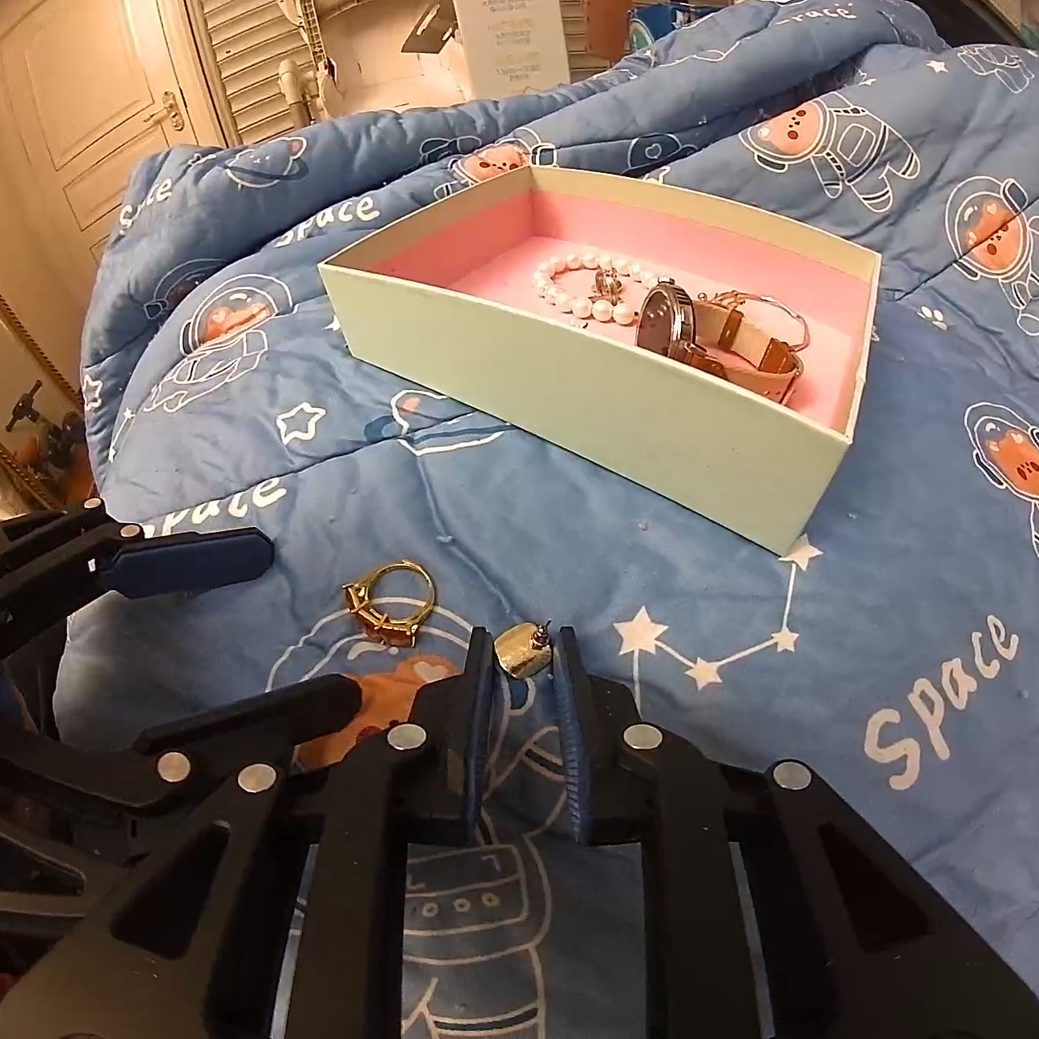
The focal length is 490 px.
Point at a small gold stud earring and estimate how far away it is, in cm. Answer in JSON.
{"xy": [521, 659], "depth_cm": 11.9}
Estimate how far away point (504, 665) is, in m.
0.119
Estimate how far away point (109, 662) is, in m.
0.121
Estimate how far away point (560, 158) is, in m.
0.258
